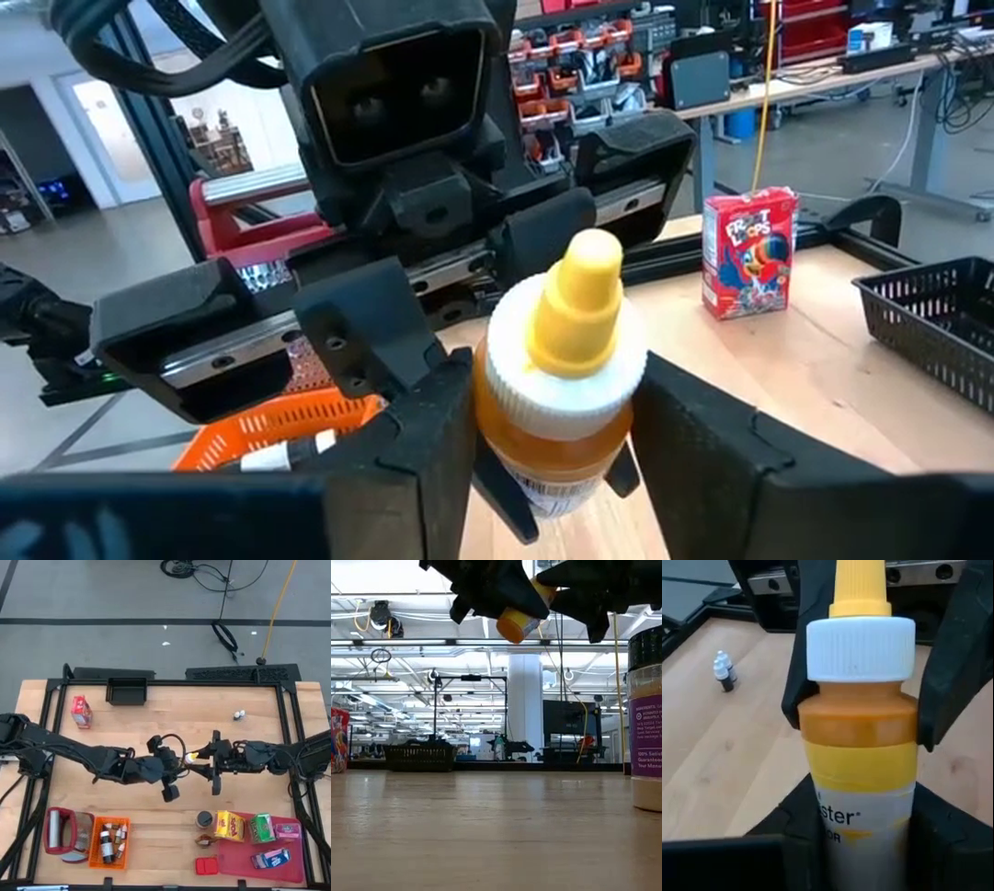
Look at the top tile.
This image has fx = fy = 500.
Input: What's the spacing between the jaw tips and the nozzle seen at (574, 293)? (Unit: centimetres)
Output: 3.9
